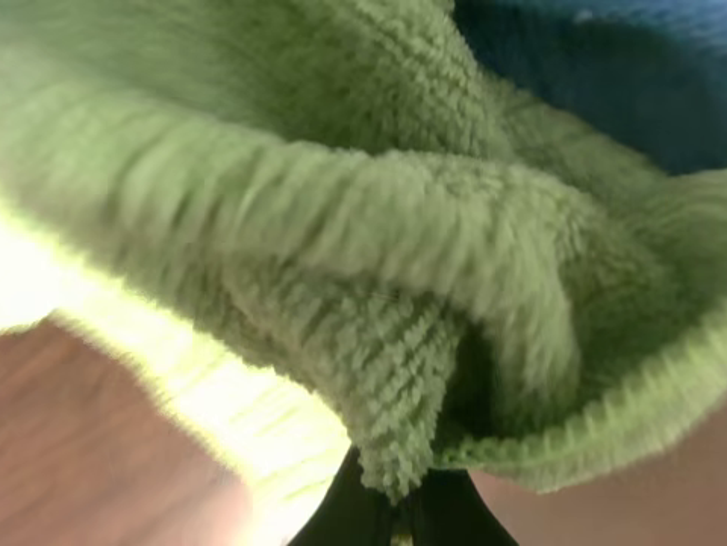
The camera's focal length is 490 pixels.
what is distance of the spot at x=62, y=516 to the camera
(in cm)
About 16.9 cm
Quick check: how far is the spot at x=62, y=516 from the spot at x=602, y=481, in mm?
About 179 mm
